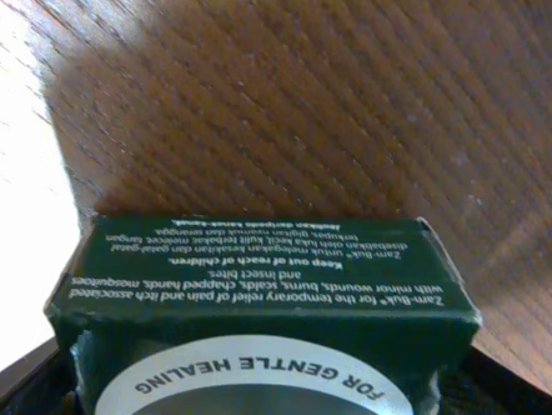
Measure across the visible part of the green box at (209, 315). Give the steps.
True size: about 6.3 cm
Opposite edges: (48, 315), (480, 315)
Size in the image = 480 - 48 = 432 px
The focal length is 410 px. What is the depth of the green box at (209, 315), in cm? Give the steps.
Depth = focal length * true size / size in the image = 410 * 6.3 / 432 = 6.0 cm
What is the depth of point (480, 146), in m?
0.071
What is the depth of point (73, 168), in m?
0.072
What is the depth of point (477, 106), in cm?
6.7
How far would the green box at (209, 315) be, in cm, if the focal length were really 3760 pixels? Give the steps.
Depth = focal length * true size / size in the image = 3760 * 6.3 / 432 = 54.8 cm
